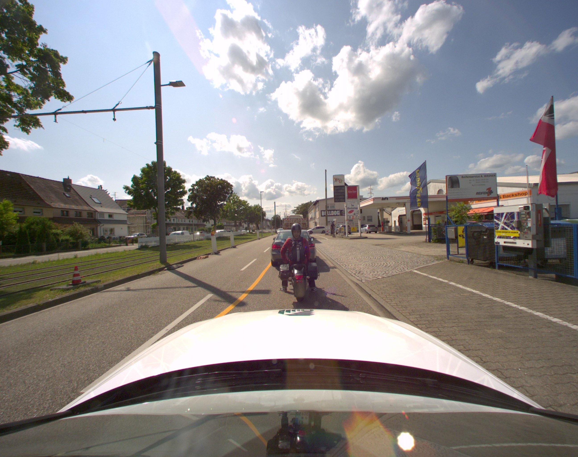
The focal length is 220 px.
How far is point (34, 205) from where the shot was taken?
27826mm

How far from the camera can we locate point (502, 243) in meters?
5.75

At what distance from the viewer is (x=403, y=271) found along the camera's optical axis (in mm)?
6670

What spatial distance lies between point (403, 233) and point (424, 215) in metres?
11.1

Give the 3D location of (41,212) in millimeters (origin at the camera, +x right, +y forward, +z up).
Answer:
(-33504, 28754, 1953)

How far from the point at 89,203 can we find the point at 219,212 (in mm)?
21404

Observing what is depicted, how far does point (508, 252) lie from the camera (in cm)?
562

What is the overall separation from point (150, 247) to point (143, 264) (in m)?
13.8

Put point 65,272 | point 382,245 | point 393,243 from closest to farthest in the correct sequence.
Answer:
1. point 65,272
2. point 382,245
3. point 393,243

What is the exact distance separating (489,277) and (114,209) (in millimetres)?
53381

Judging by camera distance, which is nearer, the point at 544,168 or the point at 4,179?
the point at 544,168

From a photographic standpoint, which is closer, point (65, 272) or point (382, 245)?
point (65, 272)

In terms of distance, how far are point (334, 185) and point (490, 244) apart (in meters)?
19.8

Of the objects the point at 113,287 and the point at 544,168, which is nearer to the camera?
the point at 113,287

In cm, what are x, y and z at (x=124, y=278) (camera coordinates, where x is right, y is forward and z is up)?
(-560, 718, -167)

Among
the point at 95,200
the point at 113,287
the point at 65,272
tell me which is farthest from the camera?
the point at 95,200

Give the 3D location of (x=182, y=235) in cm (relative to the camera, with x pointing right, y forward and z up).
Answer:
(-1477, 2903, -107)

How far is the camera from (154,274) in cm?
830

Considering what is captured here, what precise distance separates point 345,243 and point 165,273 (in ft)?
42.5

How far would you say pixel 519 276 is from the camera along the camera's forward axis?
526 centimetres

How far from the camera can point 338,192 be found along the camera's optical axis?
83.9ft

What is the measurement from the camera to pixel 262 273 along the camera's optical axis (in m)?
7.35

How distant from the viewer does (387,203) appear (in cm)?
3026
